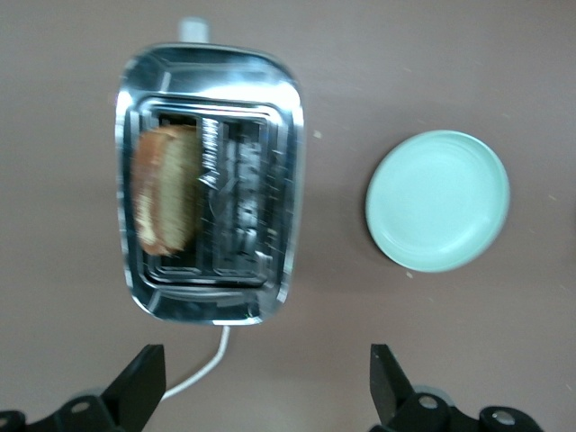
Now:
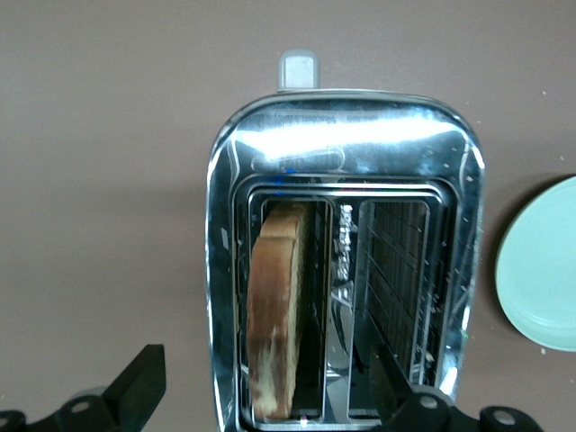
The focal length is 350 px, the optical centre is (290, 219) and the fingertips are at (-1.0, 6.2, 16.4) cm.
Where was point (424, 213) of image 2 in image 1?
[263, 129]
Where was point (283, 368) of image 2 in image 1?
[156, 209]
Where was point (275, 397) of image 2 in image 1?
[153, 229]
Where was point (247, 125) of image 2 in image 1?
[145, 61]
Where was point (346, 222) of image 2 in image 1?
[209, 130]
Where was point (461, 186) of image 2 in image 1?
[284, 110]
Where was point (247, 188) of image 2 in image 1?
[147, 104]
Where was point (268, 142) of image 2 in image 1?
[158, 73]
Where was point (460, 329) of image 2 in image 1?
[291, 211]
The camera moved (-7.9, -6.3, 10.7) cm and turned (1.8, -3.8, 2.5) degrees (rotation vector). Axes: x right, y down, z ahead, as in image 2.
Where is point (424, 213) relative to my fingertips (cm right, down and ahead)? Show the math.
In image 1: (263, 129)
Lens distortion: small
Corrected for the turn = (263, 129) rotated by (-1.8, 3.8, -2.5) degrees = (283, 142)
Parallax in x = 283 - 424 = -141 px
Pixels from centre = 283 - 290 = -7 px
Depth = (focal length * move right - pixels from centre * move ahead) / parallax = (350 * (-7.9) - (-7) * 10.7) / (-141) = (-2765 - (-74.9)) / (-141) = -2690.1 / (-141) = 19.1 cm
Right of the camera = (x - centre x) * depth / focal length = (424 - 290) * 19.1 / 350 = 7.3 cm
Down from the camera = (y - centre y) * depth / focal length = (213 - 219) * 19.1 / 350 = -0.3 cm
Offset = (right, down, depth) - fingertips = (7.3, -0.3, 19.1) - (-1.0, 6.2, 16.4) = (8.3, -6.5, 2.7) cm
Between the fingers? no
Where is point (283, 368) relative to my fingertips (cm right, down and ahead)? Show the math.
In image 1: (156, 209)
Lens distortion: small
Corrected for the turn = (156, 209) rotated by (-1.8, 3.8, -2.5) degrees = (182, 225)
Parallax in y = 225 - 368 = -143 px
Pixels from centre = 225 - 219 = 6 px
Depth = (focal length * move down - pixels from centre * move ahead) / parallax = (350 * (-6.3) - 6 * 10.7) / (-143) = (-2205 - 64.2) / (-143) = -2269.2 / (-143) = 15.9 cm
Right of the camera = (x - centre x) * depth / focal length = (283 - 290) * 15.9 / 350 = -0.3 cm
Down from the camera = (y - centre y) * depth / focal length = (368 - 219) * 15.9 / 350 = 6.8 cm
Offset = (right, down, depth) - fingertips = (-0.3, 6.8, 15.9) - (-1.0, 6.2, 16.4) = (0.7, 0.6, -0.5) cm
Between the fingers? yes
